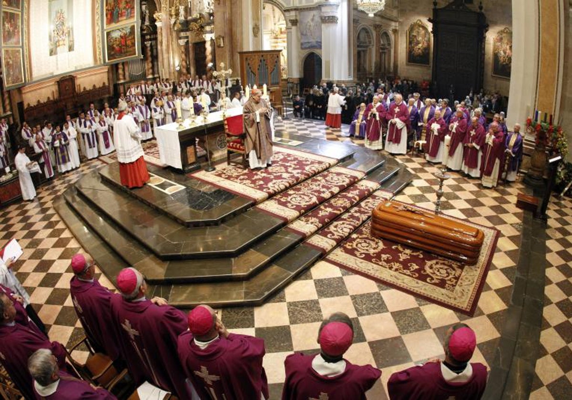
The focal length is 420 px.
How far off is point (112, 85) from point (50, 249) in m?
15.1

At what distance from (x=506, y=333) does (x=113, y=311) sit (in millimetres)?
4413

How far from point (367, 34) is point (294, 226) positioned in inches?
743

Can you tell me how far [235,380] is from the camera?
120 inches

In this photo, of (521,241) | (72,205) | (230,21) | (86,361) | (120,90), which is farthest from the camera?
(120,90)

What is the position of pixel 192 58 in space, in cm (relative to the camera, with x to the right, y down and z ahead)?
(-496, -754, 2225)

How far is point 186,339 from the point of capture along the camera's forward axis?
310 cm

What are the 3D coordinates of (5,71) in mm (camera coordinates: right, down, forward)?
(-5920, -2726, 8844)

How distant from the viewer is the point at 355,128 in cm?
1323

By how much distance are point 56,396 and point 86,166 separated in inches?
427

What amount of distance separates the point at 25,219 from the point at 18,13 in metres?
4.47

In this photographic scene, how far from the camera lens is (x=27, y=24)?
944 centimetres

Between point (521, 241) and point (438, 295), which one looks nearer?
point (438, 295)

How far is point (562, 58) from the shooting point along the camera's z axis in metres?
8.86

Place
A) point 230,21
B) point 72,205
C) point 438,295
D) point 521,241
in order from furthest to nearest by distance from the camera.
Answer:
point 230,21 > point 72,205 > point 521,241 > point 438,295

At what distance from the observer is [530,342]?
4965 mm

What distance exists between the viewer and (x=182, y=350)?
10.1 ft

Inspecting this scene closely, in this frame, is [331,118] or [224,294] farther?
[331,118]

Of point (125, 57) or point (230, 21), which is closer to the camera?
point (125, 57)

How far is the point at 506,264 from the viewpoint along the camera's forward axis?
6.45 metres

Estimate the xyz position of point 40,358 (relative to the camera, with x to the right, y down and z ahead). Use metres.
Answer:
(-1.57, 1.02, 2.68)

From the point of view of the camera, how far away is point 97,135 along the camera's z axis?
1338 centimetres

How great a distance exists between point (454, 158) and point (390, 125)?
2054 mm
